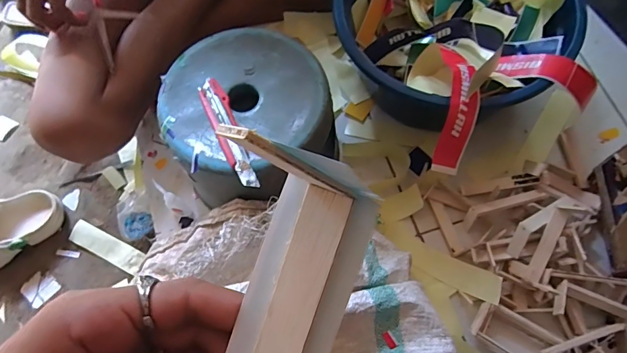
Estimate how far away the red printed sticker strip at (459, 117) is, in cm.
56.1
